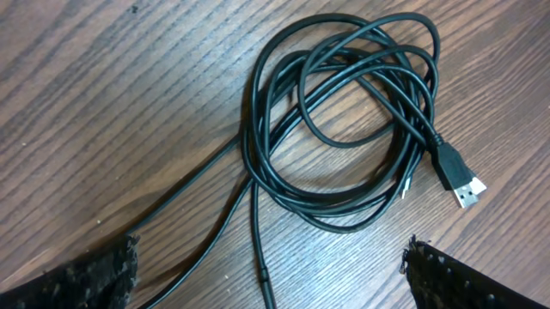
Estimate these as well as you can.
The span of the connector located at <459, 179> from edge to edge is 2 centimeters.
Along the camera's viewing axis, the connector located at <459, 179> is 17 centimeters out.
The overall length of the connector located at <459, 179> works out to 4 centimeters.
